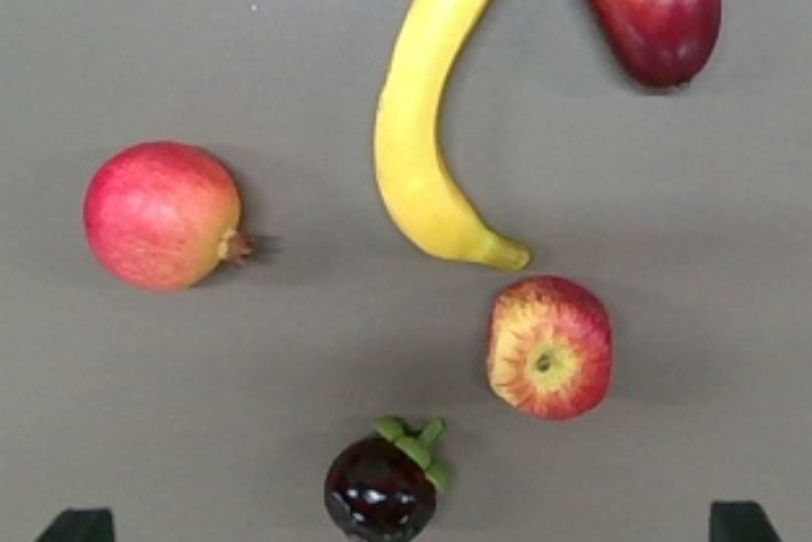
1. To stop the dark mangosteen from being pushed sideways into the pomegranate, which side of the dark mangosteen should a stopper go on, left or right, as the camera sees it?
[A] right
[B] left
B
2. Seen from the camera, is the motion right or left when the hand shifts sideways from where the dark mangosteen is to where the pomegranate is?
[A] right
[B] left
B
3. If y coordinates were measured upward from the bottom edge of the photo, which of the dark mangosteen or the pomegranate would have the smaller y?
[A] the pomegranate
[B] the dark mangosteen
B
